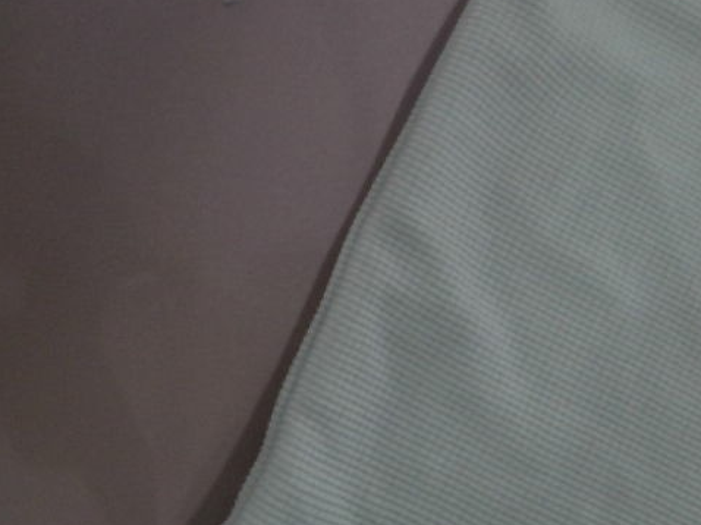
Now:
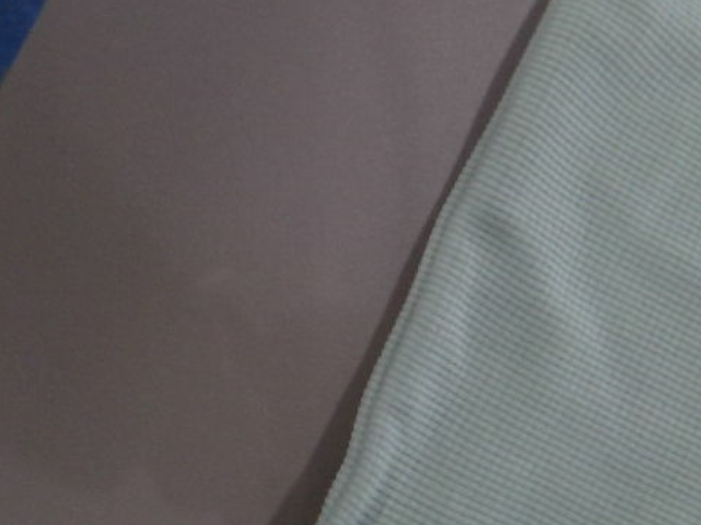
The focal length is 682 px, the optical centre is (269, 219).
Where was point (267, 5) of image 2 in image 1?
[187, 19]
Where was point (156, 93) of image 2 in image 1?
[78, 103]
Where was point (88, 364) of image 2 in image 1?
[9, 366]
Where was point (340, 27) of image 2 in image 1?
[258, 41]
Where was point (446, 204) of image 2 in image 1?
[359, 211]
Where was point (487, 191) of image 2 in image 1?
[396, 200]
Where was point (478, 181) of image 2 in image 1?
[390, 189]
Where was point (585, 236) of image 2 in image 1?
[492, 242]
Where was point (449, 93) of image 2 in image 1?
[363, 105]
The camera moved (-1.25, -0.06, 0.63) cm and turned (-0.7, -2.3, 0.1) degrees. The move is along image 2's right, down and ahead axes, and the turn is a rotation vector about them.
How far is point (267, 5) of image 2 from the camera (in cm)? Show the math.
Same point in image 1: (187, 19)
Lens distortion: small
With the camera's turn undone = (187, 19) rotated by (0.7, 2.3, -0.1) degrees = (214, 11)
Shift in x = 214 - 267 = -53 px
Pixels from centre = 214 - 269 = -55 px
Depth = (focal length * move right - pixels from centre * move ahead) / shift = (682 * (-1.25) - (-55) * 0.63) / (-53) = (-852.5 - (-34.65)) / (-53) = -817.85 / (-53) = 15.4 cm
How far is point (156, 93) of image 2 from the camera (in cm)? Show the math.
Same point in image 1: (78, 103)
Lens distortion: small
With the camera's turn undone = (78, 103) rotated by (0.7, 2.3, -0.1) degrees = (107, 96)
Shift in x = 107 - 156 = -49 px
Pixels from centre = 107 - 269 = -162 px
Depth = (focal length * move right - pixels from centre * move ahead) / shift = (682 * (-1.25) - (-162) * 0.63) / (-49) = (-852.5 - (-102.06)) / (-49) = -750.44 / (-49) = 15.3 cm
